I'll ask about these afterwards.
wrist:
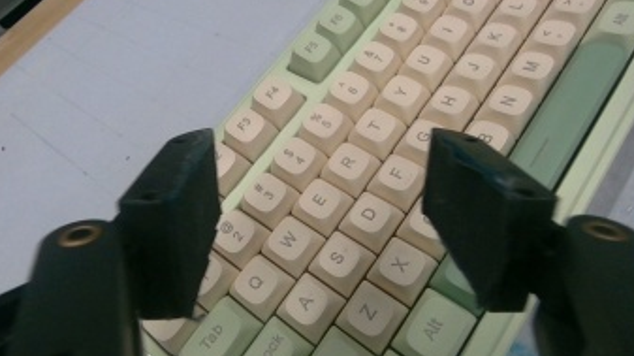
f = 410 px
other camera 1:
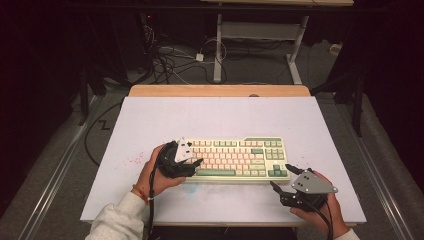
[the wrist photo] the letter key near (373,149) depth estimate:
160 mm
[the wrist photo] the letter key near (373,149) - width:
17 mm
